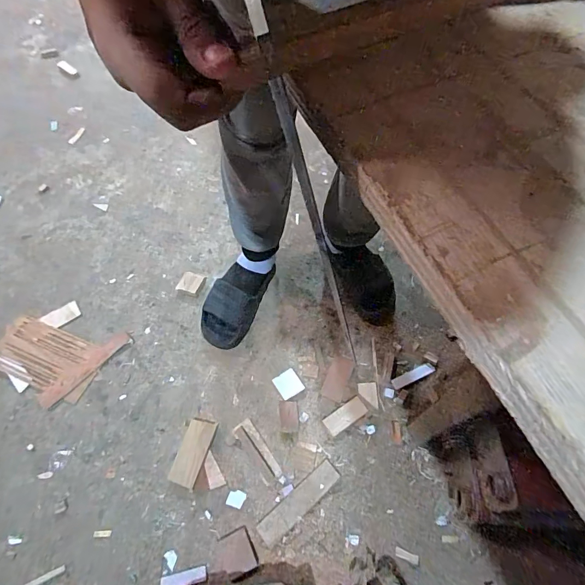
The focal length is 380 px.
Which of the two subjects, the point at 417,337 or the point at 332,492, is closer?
the point at 332,492

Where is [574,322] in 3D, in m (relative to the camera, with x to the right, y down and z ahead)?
(0.100, 0.011, 0.136)

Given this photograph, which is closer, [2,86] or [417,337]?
[417,337]

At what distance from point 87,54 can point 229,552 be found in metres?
1.617

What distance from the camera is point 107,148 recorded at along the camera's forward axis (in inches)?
46.20

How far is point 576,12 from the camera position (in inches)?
8.73

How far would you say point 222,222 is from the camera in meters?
1.044

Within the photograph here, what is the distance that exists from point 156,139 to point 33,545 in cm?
106.7

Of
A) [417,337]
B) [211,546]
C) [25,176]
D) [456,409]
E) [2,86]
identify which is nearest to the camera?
[211,546]

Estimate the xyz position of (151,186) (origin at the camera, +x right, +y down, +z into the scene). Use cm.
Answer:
(-40.7, -30.6, 110.8)

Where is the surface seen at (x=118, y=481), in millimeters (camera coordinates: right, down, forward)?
(-343, 374, 760)

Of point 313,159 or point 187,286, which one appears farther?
point 313,159

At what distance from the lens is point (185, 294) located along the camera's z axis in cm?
93.1

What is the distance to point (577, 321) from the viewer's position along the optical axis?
0.137 meters

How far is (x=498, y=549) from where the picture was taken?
2.267 ft

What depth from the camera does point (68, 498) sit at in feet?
2.434

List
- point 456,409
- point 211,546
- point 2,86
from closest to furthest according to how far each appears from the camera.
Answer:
point 211,546, point 456,409, point 2,86

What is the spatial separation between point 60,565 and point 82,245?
0.707 m

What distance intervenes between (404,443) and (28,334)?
883 mm

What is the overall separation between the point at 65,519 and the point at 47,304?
19.08 inches

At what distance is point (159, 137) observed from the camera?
3.948 feet

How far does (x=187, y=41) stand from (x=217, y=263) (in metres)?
0.802

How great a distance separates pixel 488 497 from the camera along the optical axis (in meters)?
0.622
